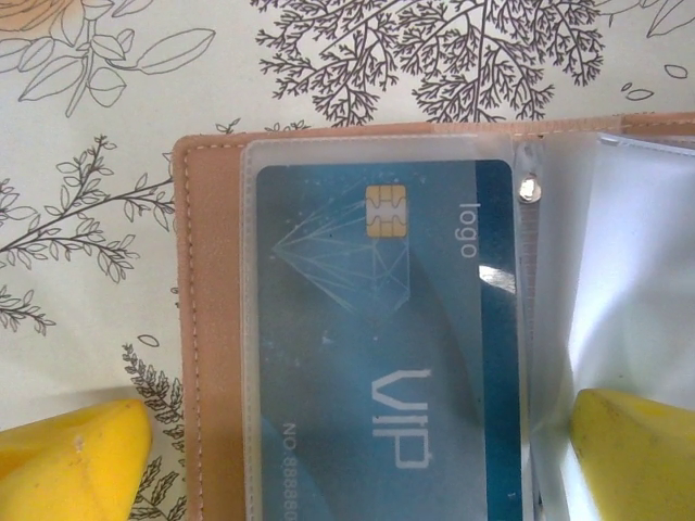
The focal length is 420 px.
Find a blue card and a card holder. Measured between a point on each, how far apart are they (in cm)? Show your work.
Blue card: pixel (389, 346), depth ≈ 8.8 cm
Card holder: pixel (209, 165), depth ≈ 10.0 cm
Gap in the image plane ≈ 5.8 cm
Depth gap = 10.0 - 8.8 = 1.2 cm
Straight-line distance = √(gap in the image plane² + depth gap²) = √(5.8² + 1.2²) = 5.9 cm
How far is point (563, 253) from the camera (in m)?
0.090
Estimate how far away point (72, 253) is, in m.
0.101
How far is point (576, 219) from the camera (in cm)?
9.0
